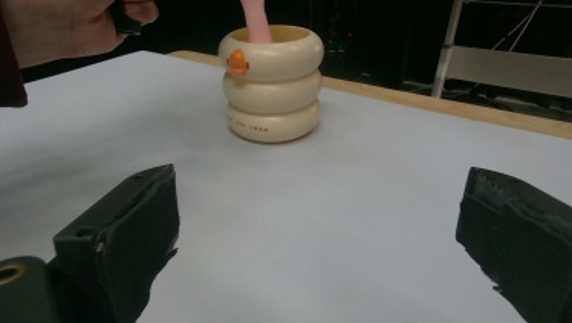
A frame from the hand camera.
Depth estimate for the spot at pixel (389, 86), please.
Approximately 1828 millimeters.
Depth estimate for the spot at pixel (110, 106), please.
Approximately 432 millimeters.
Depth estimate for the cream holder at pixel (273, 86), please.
Approximately 307 millimeters.
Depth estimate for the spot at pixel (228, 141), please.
Approximately 348 millimeters.
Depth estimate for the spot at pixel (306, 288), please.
Approximately 198 millimeters.
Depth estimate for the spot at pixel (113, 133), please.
Approximately 368 millimeters.
